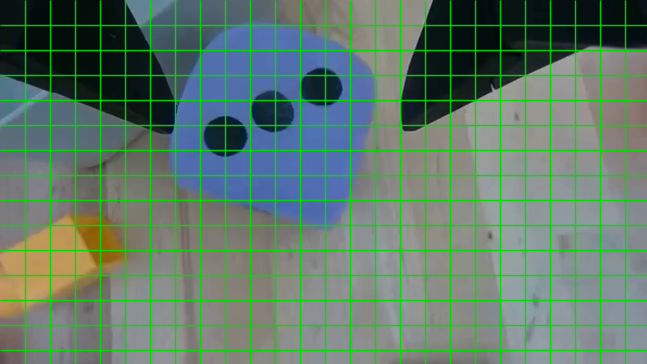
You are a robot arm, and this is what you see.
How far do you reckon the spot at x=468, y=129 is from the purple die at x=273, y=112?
14.9cm
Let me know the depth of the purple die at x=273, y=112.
13.0cm
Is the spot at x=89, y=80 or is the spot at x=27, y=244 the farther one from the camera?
The spot at x=27, y=244
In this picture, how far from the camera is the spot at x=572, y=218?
21.5cm
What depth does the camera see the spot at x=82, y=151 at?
17.2cm
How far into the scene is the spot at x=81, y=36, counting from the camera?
6.9cm
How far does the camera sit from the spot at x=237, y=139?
12.7cm
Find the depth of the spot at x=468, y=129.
22.0cm
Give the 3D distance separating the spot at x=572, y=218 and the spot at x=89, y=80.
26.6cm
